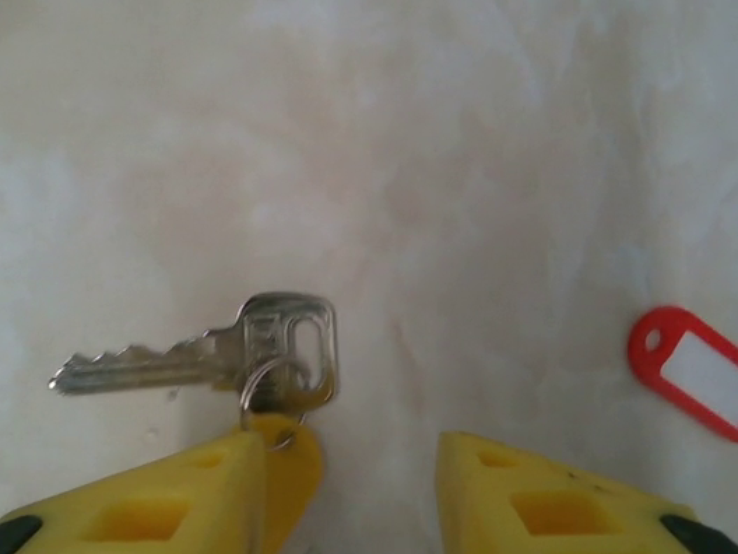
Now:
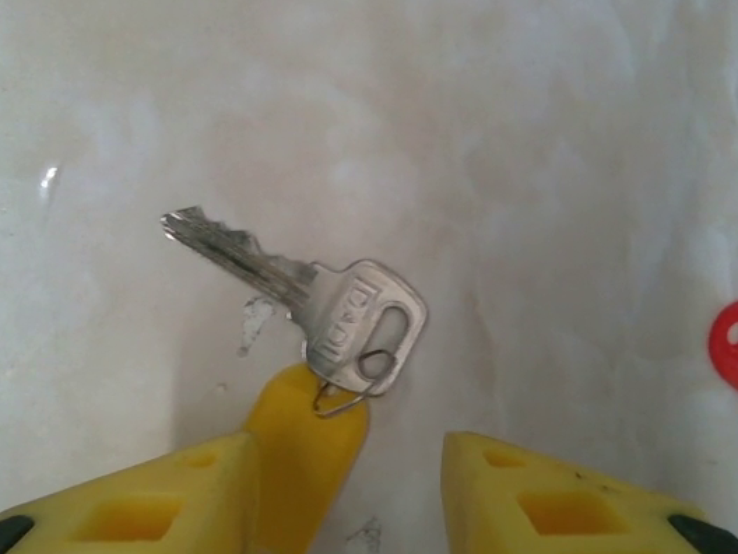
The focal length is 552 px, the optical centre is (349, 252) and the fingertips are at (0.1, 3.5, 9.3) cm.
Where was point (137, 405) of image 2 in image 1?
[67, 457]
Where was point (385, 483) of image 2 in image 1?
[322, 512]
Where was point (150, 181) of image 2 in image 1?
[66, 235]
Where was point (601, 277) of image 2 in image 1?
[521, 296]
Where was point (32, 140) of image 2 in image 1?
out of view
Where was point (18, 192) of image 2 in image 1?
out of view
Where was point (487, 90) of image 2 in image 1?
[399, 124]
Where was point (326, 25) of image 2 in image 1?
[236, 72]
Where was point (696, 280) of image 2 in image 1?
[613, 292]
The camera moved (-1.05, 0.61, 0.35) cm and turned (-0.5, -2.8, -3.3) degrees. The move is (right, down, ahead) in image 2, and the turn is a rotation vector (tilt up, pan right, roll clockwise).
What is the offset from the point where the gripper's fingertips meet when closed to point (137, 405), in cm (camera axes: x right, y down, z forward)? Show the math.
Same point in image 1: (67, 457)
Lens distortion: small
Without the rotation = (67, 457) rotated by (0.5, 2.8, 3.3) degrees = (90, 431)
Disparity in x = 90 - 137 = -47 px
Pixels from centre = 90 - 349 = -259 px
Depth = (focal length * move right - pixels from centre * move ahead) / disparity = (552 * (-1.05) - (-259) * 0.35) / (-47) = (-579.6 - (-90.65)) / (-47) = -488.95 / (-47) = 10.4 cm
Right of the camera = (x - centre x) * depth / focal length = (137 - 349) * 10.4 / 552 = -4.0 cm
Down from the camera = (y - centre y) * depth / focal length = (405 - 252) * 10.4 / 552 = 2.9 cm
From the fingertips = (right, down, depth) - fingertips = (-4.0, 2.9, 10.4) - (0.1, 3.5, 9.3) = (-4.1, -0.6, 1.1) cm
Between the fingers? maybe
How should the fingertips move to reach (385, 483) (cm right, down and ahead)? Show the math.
Same point in image 1: (322, 512)
Lens distortion: small
Without the rotation = (322, 512) rotated by (0.5, 2.8, 3.3) degrees = (334, 504)
Disparity in x = 334 - 385 = -51 px
Pixels from centre = 334 - 349 = -15 px
Depth = (focal length * move right - pixels from centre * move ahead) / disparity = (552 * (-1.05) - (-15) * 0.35) / (-51) = (-579.6 - (-5.25)) / (-51) = -574.35 / (-51) = 11.3 cm
Right of the camera = (x - centre x) * depth / focal length = (385 - 349) * 11.3 / 552 = 0.7 cm
Down from the camera = (y - centre y) * depth / focal length = (483 - 252) * 11.3 / 552 = 4.7 cm
From the fingertips = (right, down, depth) - fingertips = (0.7, 4.7, 11.3) - (0.1, 3.5, 9.3) = (0.6, 1.2, 2.0) cm
Between the fingers? no
